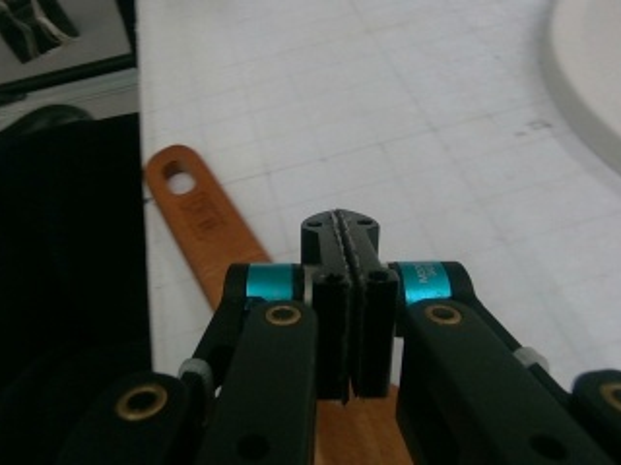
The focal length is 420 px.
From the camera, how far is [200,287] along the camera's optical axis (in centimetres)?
14.6

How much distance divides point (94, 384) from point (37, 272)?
85 millimetres

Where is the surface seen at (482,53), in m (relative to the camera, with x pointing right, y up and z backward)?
(0.082, 0.086, -0.203)

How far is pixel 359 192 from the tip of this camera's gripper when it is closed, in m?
0.057

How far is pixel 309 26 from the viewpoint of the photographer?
0.230 meters

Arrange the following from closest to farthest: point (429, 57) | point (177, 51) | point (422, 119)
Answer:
1. point (422, 119)
2. point (429, 57)
3. point (177, 51)

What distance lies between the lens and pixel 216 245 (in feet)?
0.492

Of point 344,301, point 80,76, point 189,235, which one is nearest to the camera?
point 344,301

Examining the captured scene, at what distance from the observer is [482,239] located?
14.7 cm

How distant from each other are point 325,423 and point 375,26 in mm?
199

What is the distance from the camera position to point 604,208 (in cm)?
15.0

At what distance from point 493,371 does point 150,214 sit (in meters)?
0.145

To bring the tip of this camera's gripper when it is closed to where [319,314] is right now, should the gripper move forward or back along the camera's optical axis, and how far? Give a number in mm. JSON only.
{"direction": "back", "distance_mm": 41}

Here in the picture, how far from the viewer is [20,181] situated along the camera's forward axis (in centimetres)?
27.3

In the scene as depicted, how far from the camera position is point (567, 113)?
0.173 meters

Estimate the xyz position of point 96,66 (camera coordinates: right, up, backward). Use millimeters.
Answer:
(-683, 528, -1307)

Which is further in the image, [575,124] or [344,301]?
[575,124]

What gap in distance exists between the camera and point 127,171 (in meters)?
0.287

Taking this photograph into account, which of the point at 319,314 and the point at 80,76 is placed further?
the point at 80,76

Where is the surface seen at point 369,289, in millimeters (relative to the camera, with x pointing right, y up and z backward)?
(10, -10, -71)

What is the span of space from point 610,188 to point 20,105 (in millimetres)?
1563

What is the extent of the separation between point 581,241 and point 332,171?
90mm

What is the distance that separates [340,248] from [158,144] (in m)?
0.136

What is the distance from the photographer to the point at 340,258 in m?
0.078

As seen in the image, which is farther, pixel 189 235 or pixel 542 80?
pixel 542 80

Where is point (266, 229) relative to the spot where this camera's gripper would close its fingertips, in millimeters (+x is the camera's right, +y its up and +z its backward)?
(-20, 7, -44)

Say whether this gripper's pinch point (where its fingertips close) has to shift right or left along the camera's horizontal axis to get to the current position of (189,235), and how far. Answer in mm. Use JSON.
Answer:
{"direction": "left", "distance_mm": 49}
